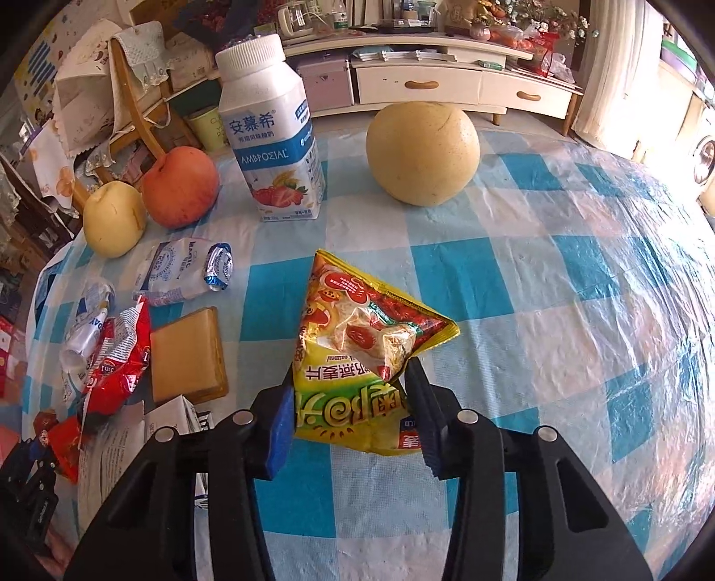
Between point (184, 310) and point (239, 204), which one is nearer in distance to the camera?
point (184, 310)

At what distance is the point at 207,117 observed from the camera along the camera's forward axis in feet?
3.304

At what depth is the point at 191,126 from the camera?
3.469 ft

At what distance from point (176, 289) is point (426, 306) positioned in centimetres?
15.9

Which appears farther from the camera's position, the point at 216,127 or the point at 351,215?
the point at 216,127

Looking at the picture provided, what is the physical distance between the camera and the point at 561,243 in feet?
0.547

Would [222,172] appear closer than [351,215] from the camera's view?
No

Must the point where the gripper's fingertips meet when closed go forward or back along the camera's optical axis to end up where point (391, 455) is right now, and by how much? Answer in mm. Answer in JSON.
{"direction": "back", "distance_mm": 35}

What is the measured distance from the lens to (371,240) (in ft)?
0.602

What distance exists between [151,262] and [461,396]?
9.51 inches

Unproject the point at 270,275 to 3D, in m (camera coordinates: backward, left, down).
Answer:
(-0.179, 0.060, -0.014)

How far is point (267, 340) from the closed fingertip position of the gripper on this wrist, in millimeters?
63

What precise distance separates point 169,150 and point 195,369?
1930mm

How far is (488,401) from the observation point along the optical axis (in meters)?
0.125

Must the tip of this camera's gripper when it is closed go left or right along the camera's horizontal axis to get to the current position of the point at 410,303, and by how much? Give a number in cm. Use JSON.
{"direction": "right", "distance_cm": 2.3}

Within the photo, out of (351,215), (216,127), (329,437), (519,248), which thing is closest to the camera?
(329,437)

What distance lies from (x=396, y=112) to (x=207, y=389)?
203 mm

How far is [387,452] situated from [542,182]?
0.256 m

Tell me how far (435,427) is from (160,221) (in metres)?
0.262

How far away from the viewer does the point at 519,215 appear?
18.3 cm

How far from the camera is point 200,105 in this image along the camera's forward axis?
37.84 inches

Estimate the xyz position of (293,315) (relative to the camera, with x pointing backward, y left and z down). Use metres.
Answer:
(-0.162, 0.039, 0.012)

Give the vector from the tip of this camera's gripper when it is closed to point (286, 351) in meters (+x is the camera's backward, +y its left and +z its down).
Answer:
(-0.022, 0.043, -0.005)

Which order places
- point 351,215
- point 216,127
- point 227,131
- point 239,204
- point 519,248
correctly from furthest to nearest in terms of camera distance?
point 216,127 → point 239,204 → point 351,215 → point 519,248 → point 227,131

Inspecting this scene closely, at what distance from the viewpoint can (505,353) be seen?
0.446ft

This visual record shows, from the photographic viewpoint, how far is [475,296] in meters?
0.155

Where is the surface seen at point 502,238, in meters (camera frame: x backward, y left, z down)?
(-0.174, -0.101, -0.041)
